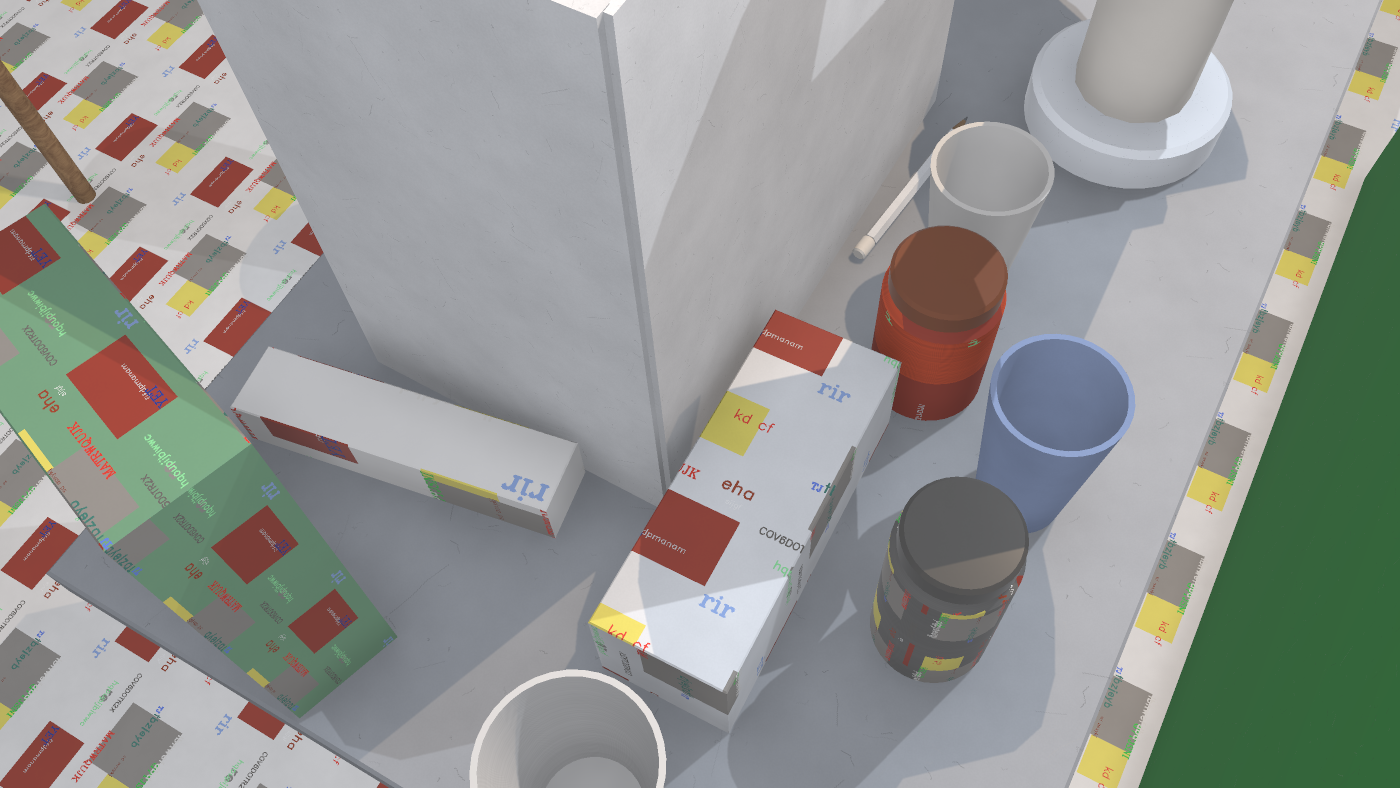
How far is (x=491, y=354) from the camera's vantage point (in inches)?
24.39

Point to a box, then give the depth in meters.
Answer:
[169,474], 0.442 meters

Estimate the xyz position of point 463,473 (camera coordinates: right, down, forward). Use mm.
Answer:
(-125, 42, 643)

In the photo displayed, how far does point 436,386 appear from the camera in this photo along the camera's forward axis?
0.703m

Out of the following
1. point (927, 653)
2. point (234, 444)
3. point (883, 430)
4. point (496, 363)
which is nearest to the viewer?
point (234, 444)

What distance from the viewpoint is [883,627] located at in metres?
0.590

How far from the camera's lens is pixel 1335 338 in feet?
4.454

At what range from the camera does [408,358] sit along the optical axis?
0.690m

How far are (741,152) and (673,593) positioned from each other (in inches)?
8.09

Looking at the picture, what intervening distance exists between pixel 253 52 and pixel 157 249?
133.1 cm

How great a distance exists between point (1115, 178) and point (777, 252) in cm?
26.0

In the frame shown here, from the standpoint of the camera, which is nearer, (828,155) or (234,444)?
(234,444)

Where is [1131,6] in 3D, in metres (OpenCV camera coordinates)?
(0.243, -0.218, 0.686)

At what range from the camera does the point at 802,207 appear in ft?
2.090

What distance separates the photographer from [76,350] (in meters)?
0.471

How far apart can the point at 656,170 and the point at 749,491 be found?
20.3cm

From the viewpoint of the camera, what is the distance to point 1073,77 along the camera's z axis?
770 mm

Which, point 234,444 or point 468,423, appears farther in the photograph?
point 468,423
